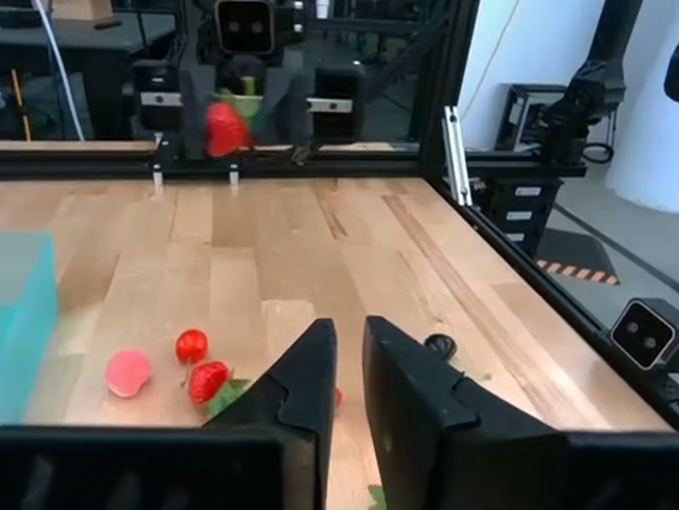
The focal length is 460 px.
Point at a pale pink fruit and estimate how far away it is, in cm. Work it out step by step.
Position in the image: (129, 363)
Edges: (112, 358), (143, 385)
Size in the image = sqrt((143 - 112)^2 + (385 - 358)^2) = 41 px
True size: about 2.8 cm
Distance from the camera = focal length * true size / size in the image = 460 * 2.8 / 41 = 31.4 cm
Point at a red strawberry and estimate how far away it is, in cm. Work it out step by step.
Position in the image: (227, 126)
Edges: (227, 104), (227, 153)
Size in the image = 153 - 104 = 49 px
True size: about 3.3 cm
Distance from the camera = focal length * true size / size in the image = 460 * 3.3 / 49 = 31.0 cm
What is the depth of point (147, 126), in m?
0.383
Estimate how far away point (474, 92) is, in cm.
321.7
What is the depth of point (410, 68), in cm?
64.0
